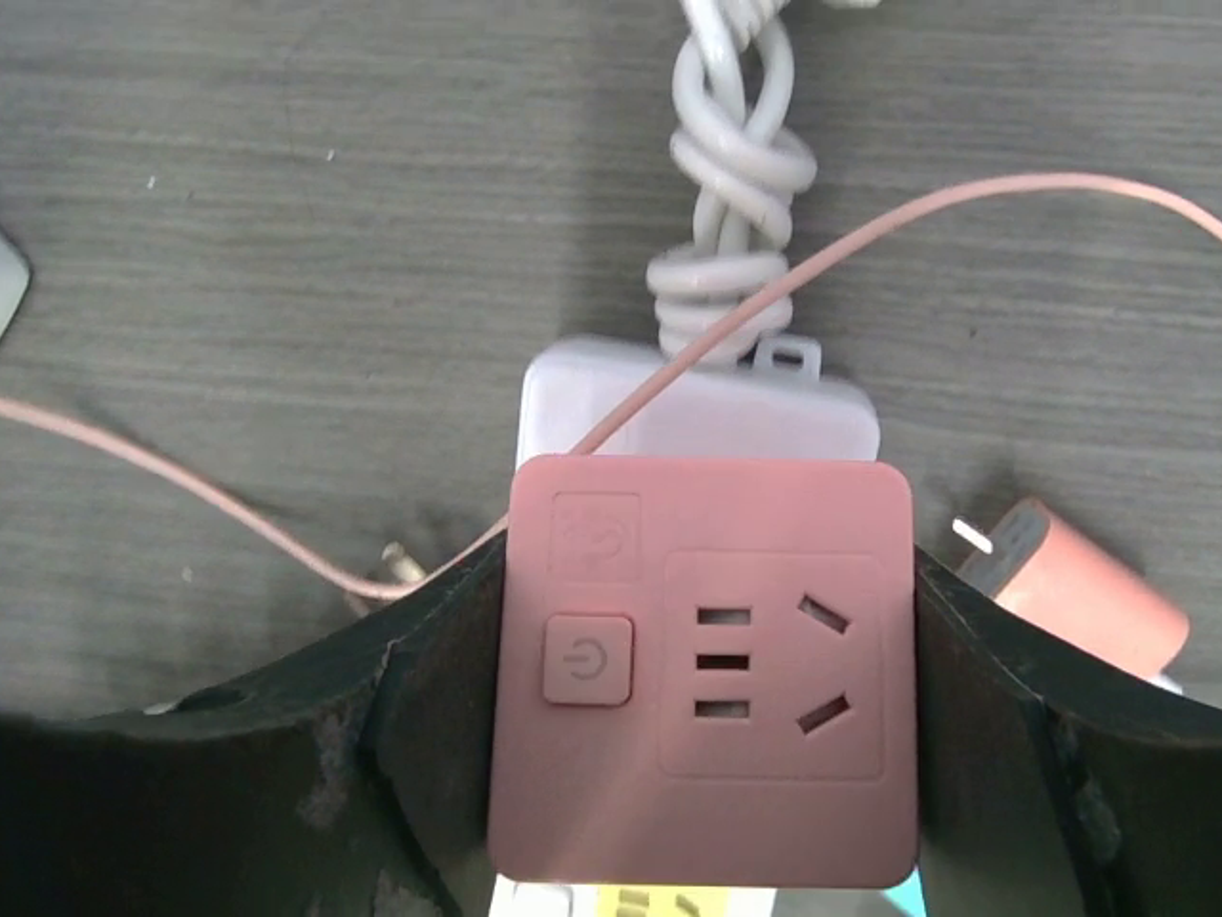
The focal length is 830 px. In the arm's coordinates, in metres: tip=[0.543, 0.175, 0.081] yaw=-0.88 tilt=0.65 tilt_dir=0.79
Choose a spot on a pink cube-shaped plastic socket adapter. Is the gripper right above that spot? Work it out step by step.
Pink cube-shaped plastic socket adapter: pixel (703, 717)
Where the gripper would land: (711, 554)
Error right in the picture ≈ 0.003 m
Error up in the picture ≈ -0.009 m
Picture right, in the arm's axes = (cos(yaw), sin(yaw)) = (cos(-0.88), sin(-0.88)) = (0.637, -0.771)
Picture up, in the arm's axes = (-sin(yaw), cos(yaw)) = (0.771, 0.637)
Move = error right × picture right + error up × picture up = 0.003 × (0.637, -0.771) + (-0.009) × (0.771, 0.637) = (-0.005, -0.008) m
New position = tip + move = (0.543, 0.175) + (-0.005, -0.008) = (0.538, 0.167) m
Length of the move = √((-0.005)² + (-0.008)²) = 0.009 m
Lined up (within 0.02 m)? 0.009 < 0.02, so yes
